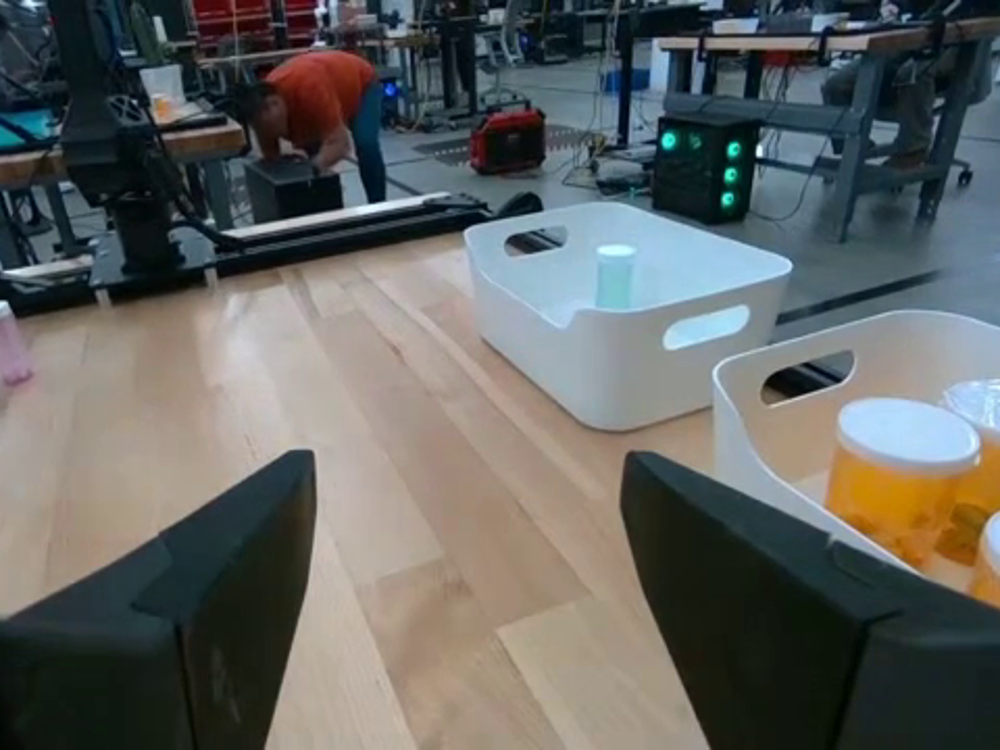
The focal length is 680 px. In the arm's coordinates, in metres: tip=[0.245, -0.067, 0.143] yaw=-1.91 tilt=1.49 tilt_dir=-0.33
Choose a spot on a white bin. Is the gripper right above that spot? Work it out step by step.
White bin: at (619, 363)
Going straight down, the gripper lands: below the picture
Offset right in the picture ≈ 0.095 m
Offset up in the picture ≈ 0.248 m
Picture right, in the arm's axes = (cos(yaw), sin(yaw)) = (cos(-1.91), sin(-1.91)) = (-0.333, -0.943)
Picture up, in the arm's axes = (-sin(yaw), cos(yaw)) = (0.943, -0.333)
Move = offset right × picture right + offset up × picture up = 0.095 × (-0.333, -0.943) + 0.248 × (0.943, -0.333) = (0.202, -0.172) m
New position = tip + move = (0.245, -0.067) + (0.202, -0.172) = (0.447, -0.239) m
Length of the move = √(0.202² + (-0.172)²) = 0.265 m
Lined up (within 0.02 m)? 0.265 ≥ 0.02, so no
